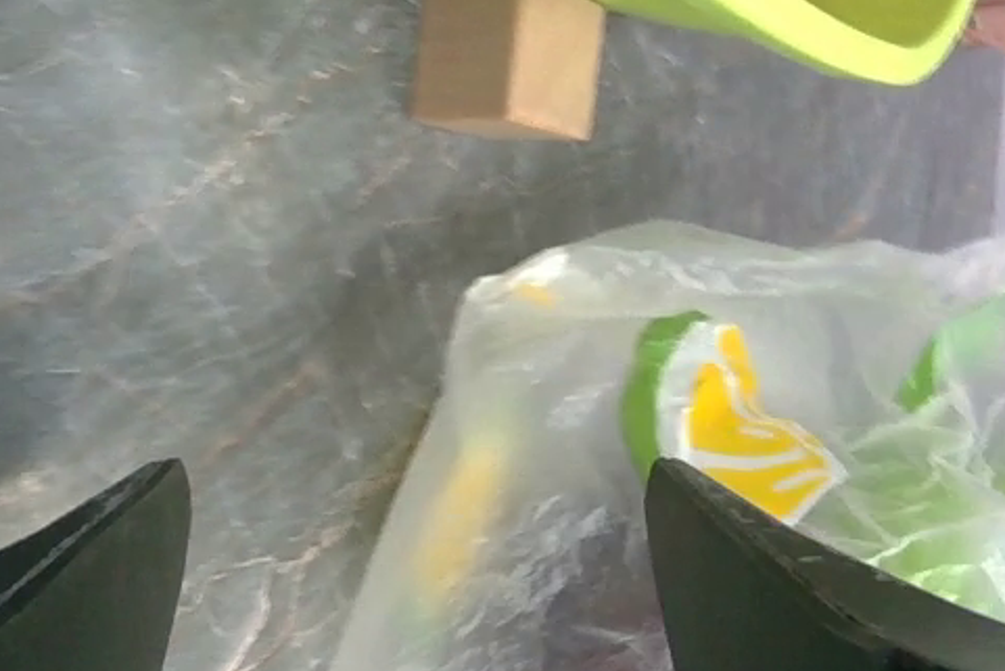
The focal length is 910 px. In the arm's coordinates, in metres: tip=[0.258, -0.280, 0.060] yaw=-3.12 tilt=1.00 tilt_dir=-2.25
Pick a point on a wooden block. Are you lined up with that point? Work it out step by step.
Wooden block: at (508, 28)
Spot straight below the gripper: (234, 423)
Error right in the image ≈ 0.049 m
Error up in the image ≈ 0.080 m
Image right, in the arm's axes = (cos(yaw), sin(yaw)) = (cos(-3.12), sin(-3.12)) = (-1.000, -0.022)
Image up, in the arm's axes = (-sin(yaw), cos(yaw)) = (0.022, -1.000)
Move = error right × image right + error up × image up = 0.049 × (-1.000, -0.022) + 0.080 × (0.022, -1.000) = (-0.047, -0.081) m
New position = tip + move = (0.258, -0.280) + (-0.047, -0.081) = (0.211, -0.361) m
Length of the move = √((-0.047)² + (-0.081)²) = 0.094 m
Lined up (within 0.02 m)? 0.094 ≥ 0.02, so no
